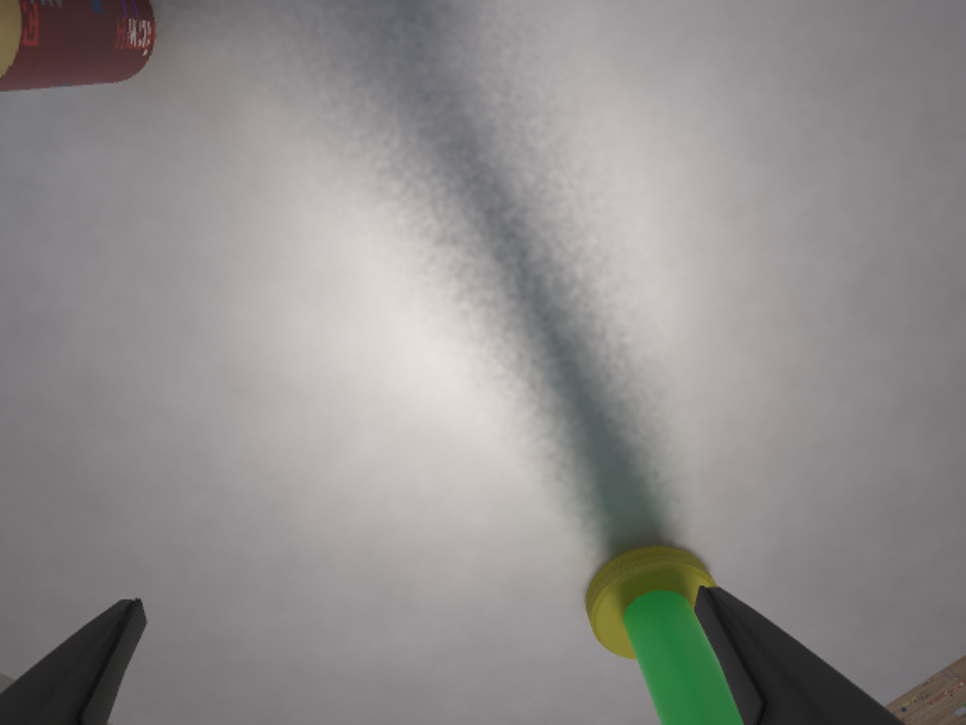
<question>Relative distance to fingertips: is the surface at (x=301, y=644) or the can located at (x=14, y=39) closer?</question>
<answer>the can located at (x=14, y=39)</answer>
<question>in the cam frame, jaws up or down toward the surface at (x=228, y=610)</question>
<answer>down</answer>
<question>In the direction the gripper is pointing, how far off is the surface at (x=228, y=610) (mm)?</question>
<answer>275 mm</answer>
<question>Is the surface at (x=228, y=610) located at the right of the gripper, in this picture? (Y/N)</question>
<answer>N</answer>
